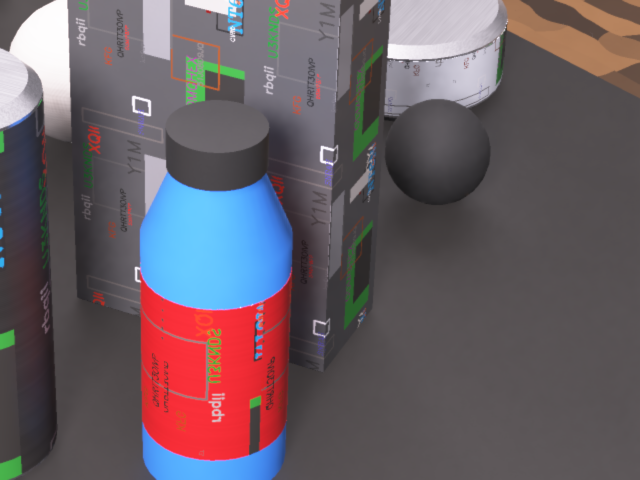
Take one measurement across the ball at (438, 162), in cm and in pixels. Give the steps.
Real size: about 3.9 cm
Opposite edges: (438, 99), (438, 204)
Apparent size = 204 - 99 = 105 px
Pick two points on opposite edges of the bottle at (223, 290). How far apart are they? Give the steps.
Real size: about 4.5 cm
Opposite edges: (140, 290), (290, 290)
Apparent size = 290 - 140 = 150 px
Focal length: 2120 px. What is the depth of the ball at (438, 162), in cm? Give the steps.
Distance from the camera = focal length * real size / apparent size = 2120 * 3.9 / 105 = 78.7 cm
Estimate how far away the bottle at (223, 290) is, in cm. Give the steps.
Distance from the camera = focal length * real size / apparent size = 2120 * 4.5 / 150 = 63.6 cm
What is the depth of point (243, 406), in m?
0.644
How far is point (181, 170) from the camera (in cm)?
60.8
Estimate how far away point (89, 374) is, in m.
0.712
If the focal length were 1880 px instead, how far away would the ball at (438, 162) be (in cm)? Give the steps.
Distance from the camera = focal length * real size / apparent size = 1880 * 3.9 / 105 = 69.8 cm
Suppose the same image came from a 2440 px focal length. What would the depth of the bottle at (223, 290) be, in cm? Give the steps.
Distance from the camera = focal length * real size / apparent size = 2440 * 4.5 / 150 = 73.2 cm
